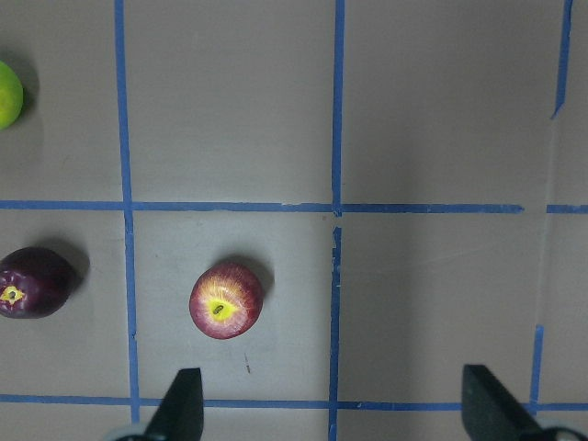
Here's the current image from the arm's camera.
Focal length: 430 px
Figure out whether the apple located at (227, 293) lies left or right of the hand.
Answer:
Left.
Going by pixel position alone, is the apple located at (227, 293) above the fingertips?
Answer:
Yes.
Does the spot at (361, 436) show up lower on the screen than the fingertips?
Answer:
Yes.
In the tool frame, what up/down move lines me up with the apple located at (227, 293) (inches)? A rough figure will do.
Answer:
Down 2 in.
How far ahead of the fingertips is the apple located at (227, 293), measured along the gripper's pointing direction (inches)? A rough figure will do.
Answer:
Approx. 11 in.
